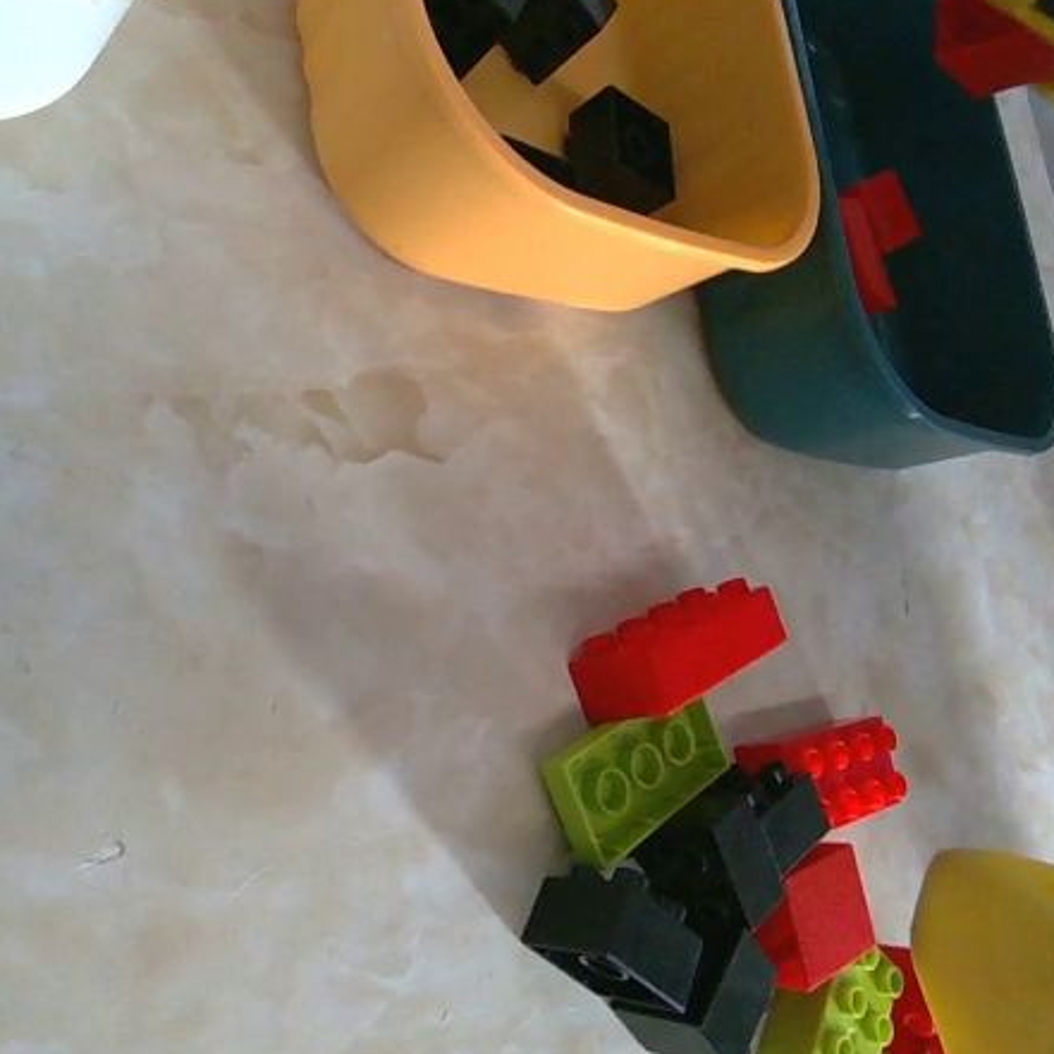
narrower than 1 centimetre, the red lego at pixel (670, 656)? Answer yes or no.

no

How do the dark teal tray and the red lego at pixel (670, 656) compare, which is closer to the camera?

red lego

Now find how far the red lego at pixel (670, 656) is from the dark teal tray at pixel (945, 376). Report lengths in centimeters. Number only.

25.3

